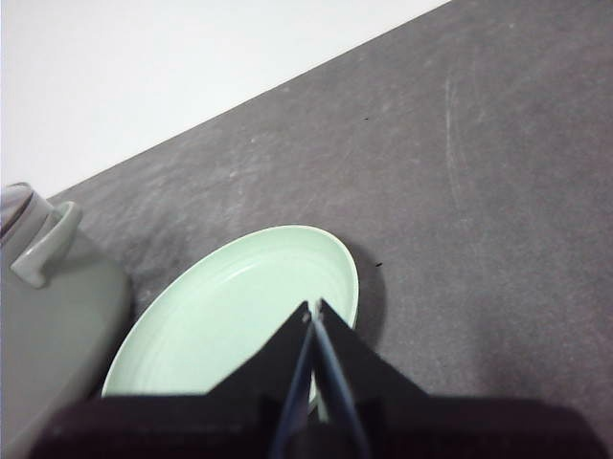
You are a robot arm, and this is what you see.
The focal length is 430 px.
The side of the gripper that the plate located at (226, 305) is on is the left.
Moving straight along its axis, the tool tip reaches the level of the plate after nineteen centimetres.
